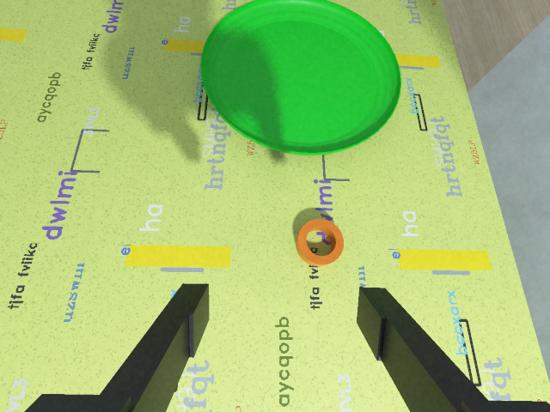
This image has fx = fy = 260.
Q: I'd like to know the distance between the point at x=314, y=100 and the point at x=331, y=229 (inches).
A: 7.3
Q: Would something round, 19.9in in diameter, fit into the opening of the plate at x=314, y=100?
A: no
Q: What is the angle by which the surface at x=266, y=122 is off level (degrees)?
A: 0
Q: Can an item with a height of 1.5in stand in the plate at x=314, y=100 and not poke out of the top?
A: no
